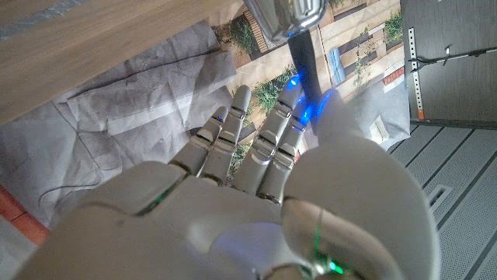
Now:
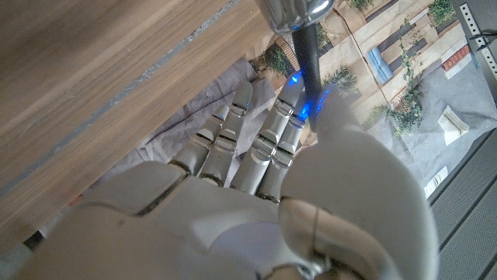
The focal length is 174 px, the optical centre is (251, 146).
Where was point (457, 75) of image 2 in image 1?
[391, 90]
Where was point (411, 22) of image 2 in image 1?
[369, 33]
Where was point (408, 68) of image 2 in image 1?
[358, 75]
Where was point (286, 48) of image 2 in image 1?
[255, 24]
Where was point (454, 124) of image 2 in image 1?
[380, 132]
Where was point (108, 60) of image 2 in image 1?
out of view
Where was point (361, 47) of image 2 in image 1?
[325, 45]
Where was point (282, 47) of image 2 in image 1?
[250, 22]
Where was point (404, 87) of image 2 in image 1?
[352, 92]
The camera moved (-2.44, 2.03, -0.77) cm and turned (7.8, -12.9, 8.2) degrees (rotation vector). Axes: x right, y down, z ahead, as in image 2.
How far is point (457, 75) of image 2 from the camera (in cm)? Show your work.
In image 1: (391, 90)
Lens distortion: small, but non-square pixels can throw off triangulation
Depth: about 70.2 cm
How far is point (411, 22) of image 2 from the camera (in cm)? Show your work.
In image 1: (369, 33)
Lens distortion: small, but non-square pixels can throw off triangulation
Depth: about 65.5 cm
